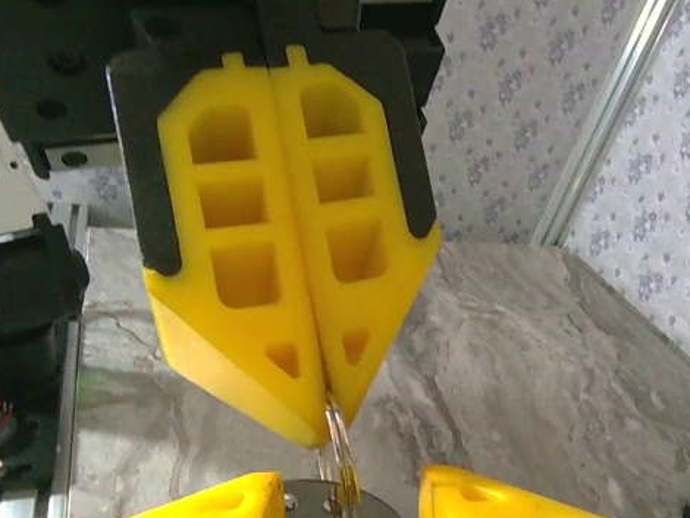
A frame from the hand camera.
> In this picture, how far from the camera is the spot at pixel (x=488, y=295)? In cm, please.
75.1
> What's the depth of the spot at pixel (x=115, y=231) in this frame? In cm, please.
68.1
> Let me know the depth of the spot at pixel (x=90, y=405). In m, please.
0.459
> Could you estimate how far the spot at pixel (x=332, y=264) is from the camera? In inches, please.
4.0
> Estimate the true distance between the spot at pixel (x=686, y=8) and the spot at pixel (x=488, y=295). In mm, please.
482
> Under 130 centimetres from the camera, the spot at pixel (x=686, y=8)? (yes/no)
yes
